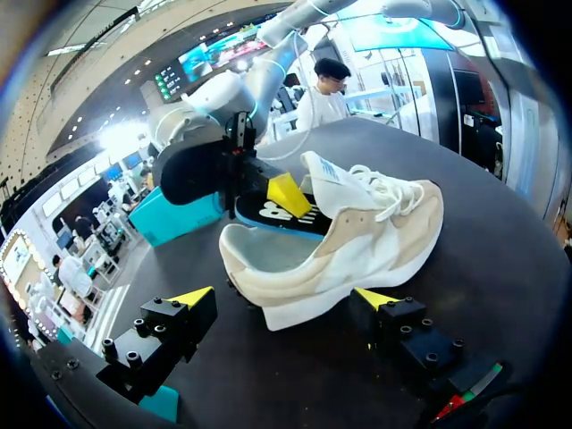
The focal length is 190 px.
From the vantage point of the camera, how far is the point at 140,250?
2.805 meters

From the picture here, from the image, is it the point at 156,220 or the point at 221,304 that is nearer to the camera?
the point at 221,304

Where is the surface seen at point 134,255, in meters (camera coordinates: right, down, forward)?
(-2.914, 0.704, 2.790)

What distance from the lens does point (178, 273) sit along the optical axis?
0.355m

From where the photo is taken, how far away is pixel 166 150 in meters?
0.159

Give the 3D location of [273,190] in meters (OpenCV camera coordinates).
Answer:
(-0.009, -0.024, 0.161)

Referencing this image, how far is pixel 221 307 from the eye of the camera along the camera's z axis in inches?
9.83

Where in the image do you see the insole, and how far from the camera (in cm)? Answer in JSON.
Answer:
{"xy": [273, 214], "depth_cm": 16.5}

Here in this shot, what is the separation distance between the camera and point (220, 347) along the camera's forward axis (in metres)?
0.193

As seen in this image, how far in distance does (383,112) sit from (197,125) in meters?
4.538

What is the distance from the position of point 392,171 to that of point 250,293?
0.374 meters

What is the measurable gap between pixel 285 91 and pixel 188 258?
3624mm

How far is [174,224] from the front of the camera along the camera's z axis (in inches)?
18.72

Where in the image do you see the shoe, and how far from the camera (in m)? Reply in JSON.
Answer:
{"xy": [357, 254], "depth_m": 0.147}

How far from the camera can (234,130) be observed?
17.4cm

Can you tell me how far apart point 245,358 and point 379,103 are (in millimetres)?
4808

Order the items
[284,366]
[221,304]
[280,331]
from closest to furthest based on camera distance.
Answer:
1. [284,366]
2. [280,331]
3. [221,304]

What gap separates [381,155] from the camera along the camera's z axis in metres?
0.430

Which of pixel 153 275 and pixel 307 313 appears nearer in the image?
pixel 307 313
